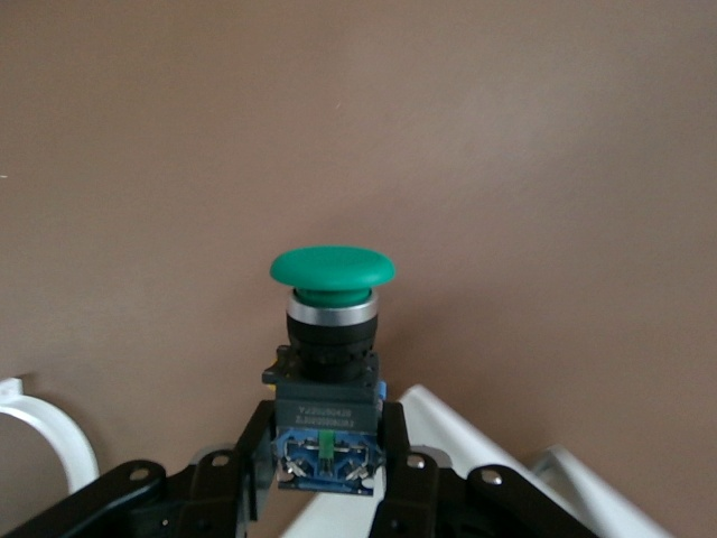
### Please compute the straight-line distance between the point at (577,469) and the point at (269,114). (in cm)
Just about 39 centimeters.

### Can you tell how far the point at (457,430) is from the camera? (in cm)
Somewhere near 27 centimeters.

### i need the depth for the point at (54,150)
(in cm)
Around 40 centimeters.

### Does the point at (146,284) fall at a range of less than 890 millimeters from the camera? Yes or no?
yes

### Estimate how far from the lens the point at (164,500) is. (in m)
The point at (164,500) sits about 0.11 meters away.

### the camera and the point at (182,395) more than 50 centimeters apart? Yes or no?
no

